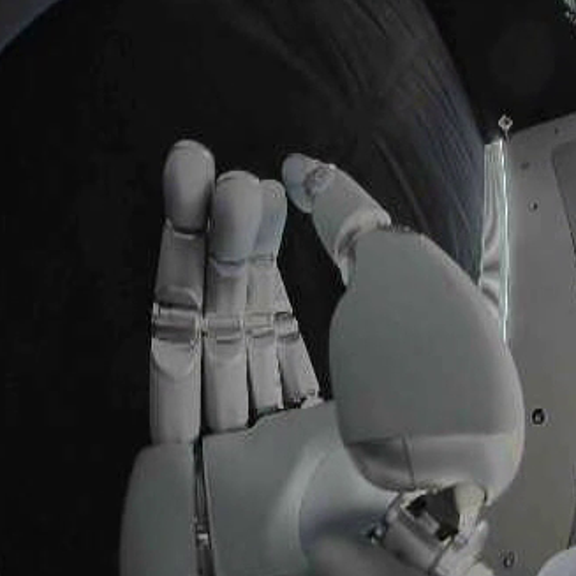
How far back from the lens is point (286, 108) (mm)?
711
How far back from the lens is point (210, 43) (mm)?
546
How far back from the lens is point (293, 37) (mm)?
703
